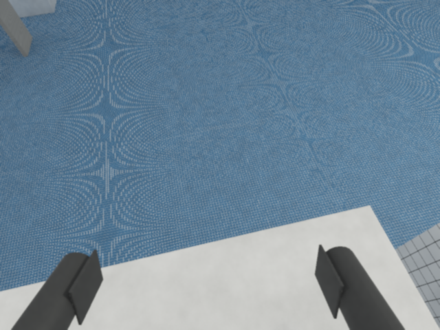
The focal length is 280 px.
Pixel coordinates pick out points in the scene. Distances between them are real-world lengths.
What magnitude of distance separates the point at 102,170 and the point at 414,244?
1.463m

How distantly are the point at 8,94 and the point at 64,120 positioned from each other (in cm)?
54.6

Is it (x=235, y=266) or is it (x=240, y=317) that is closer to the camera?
(x=240, y=317)

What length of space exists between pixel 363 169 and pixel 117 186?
1334 mm

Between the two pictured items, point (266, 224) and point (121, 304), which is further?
point (266, 224)

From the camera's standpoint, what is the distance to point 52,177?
1571 millimetres

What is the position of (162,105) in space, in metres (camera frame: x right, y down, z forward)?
(-0.377, -0.390, 1.840)

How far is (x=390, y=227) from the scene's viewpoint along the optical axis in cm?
133.4

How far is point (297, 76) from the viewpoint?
1.933 metres

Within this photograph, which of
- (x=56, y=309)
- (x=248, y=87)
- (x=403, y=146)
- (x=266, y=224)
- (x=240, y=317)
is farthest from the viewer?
(x=248, y=87)

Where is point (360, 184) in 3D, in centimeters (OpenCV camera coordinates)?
(73.0, 10.2, 146.3)

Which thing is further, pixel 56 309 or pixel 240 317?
pixel 240 317

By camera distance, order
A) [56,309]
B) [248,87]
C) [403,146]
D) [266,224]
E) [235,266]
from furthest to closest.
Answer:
[248,87] > [403,146] > [266,224] > [235,266] > [56,309]

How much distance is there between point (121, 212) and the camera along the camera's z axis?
1437 mm

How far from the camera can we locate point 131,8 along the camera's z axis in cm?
251.7

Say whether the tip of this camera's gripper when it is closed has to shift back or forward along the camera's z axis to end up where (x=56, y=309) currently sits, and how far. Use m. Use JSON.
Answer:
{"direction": "back", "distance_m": 0.026}

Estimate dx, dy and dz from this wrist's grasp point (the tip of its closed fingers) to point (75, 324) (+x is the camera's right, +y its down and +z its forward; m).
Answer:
(-0.177, 0.160, 0.238)

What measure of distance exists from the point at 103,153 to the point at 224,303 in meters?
1.486

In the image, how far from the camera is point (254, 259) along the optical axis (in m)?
0.385

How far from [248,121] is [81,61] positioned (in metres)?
1.393

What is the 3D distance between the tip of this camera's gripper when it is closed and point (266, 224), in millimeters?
1301

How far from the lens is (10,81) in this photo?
6.698ft

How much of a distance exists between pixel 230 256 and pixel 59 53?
242.5 cm

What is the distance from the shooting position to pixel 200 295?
364 mm

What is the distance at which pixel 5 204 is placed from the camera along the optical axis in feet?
4.903

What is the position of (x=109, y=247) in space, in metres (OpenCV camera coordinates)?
(-0.532, 0.393, 1.342)

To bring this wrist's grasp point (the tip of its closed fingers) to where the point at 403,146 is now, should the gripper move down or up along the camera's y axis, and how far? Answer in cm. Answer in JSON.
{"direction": "up", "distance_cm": 14.2}
